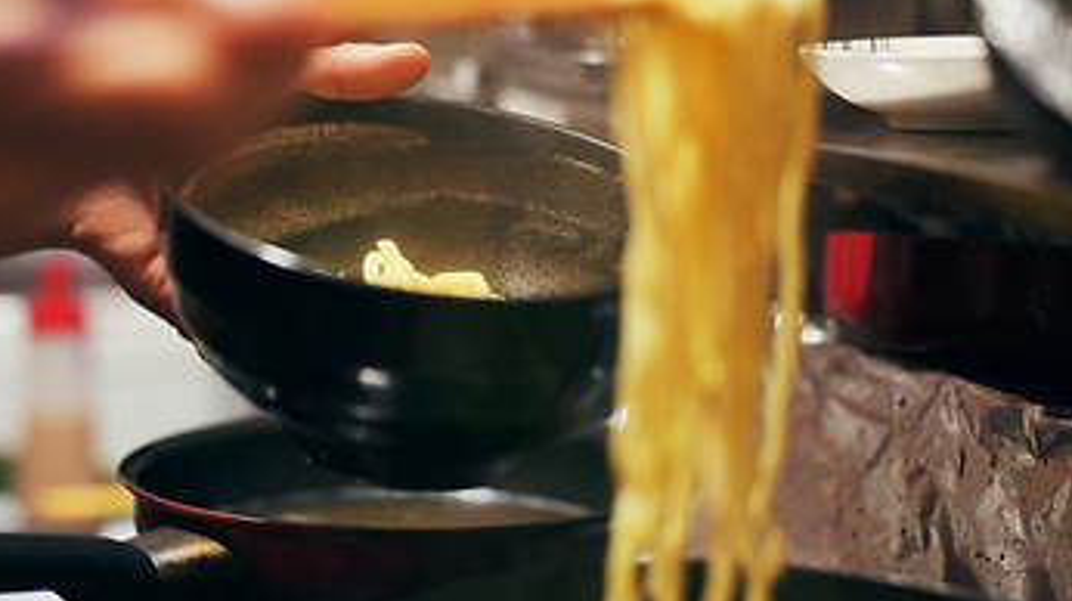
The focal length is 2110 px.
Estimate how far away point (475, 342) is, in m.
1.004
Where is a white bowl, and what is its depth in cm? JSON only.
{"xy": [915, 78], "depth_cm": 115.6}
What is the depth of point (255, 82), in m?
0.801
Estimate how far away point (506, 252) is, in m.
1.226
